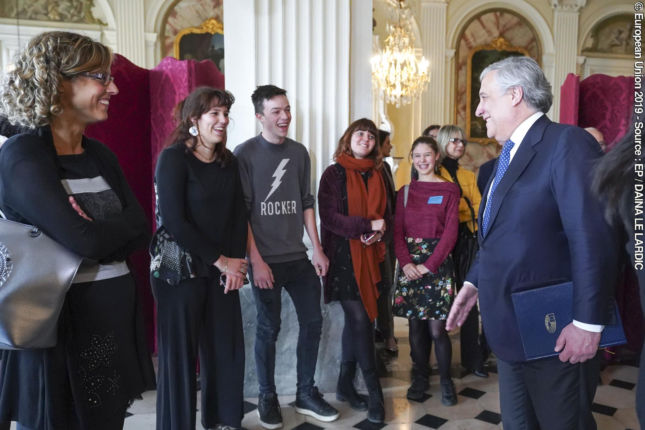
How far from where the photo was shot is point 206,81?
11.5 feet

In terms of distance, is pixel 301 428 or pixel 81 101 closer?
pixel 81 101

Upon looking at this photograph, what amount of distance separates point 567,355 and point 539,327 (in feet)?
0.35

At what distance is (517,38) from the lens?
9.91 m

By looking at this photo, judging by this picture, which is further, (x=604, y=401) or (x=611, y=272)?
(x=604, y=401)

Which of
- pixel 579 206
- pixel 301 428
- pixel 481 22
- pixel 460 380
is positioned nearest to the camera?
pixel 579 206

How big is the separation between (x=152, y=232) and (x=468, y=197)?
2130mm

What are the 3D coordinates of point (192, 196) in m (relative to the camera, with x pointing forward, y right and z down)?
(2.33, -0.57, -0.08)

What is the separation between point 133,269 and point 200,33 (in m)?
7.54

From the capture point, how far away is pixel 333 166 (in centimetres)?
298

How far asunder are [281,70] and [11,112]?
1.80 metres

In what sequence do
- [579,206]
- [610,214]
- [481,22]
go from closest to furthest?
[610,214], [579,206], [481,22]

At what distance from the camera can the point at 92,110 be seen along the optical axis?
1660 millimetres

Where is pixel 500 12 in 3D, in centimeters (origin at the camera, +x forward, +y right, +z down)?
(980, 328, -373)

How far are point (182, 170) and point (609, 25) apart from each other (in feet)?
34.5

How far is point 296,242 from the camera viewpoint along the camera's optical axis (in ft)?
9.43

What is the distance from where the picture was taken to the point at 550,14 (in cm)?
983

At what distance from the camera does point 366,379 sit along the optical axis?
2859 millimetres

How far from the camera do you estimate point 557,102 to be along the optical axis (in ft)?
31.4

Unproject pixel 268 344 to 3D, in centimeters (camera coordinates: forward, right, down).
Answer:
(283, -29, 69)

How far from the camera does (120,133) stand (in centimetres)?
335

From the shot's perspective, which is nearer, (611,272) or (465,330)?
(611,272)

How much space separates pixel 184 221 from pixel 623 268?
214 centimetres
